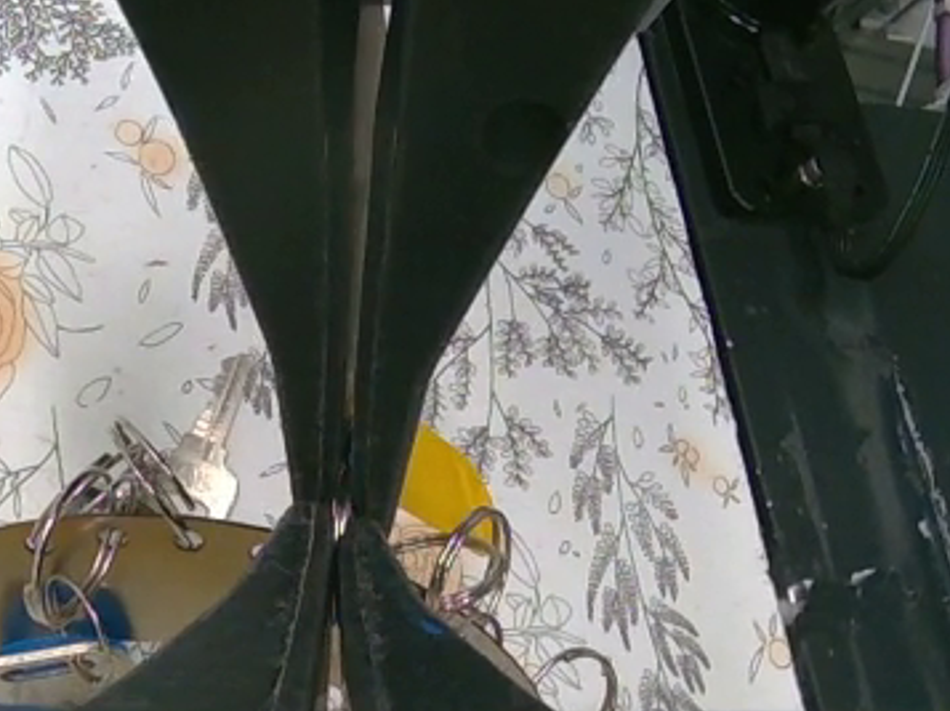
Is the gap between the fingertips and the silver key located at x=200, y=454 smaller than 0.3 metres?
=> Yes
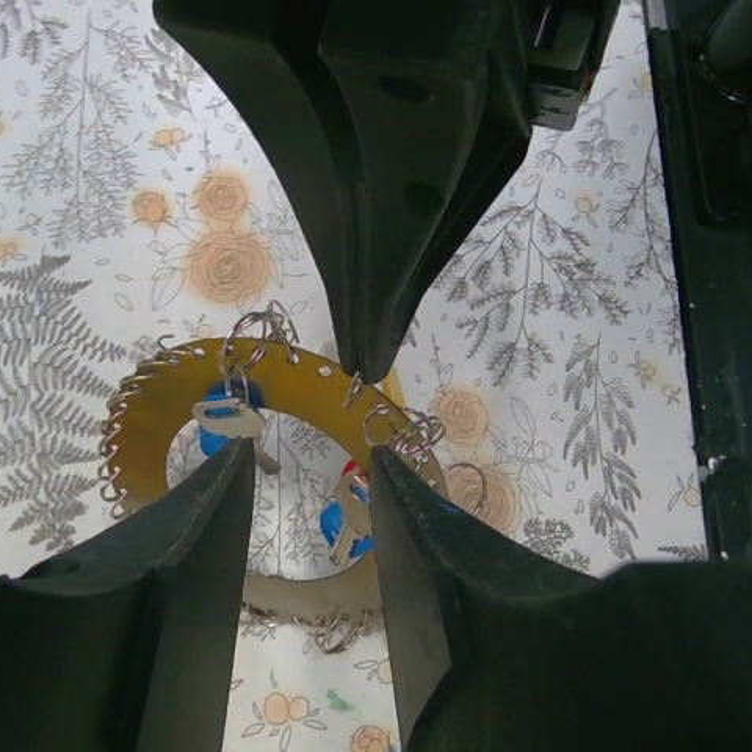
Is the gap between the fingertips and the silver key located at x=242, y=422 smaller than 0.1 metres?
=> Yes
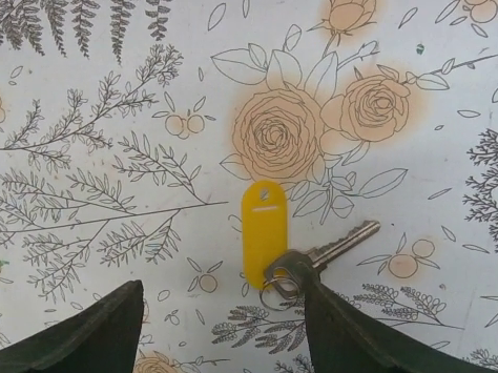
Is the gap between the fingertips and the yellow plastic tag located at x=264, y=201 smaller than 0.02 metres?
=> No
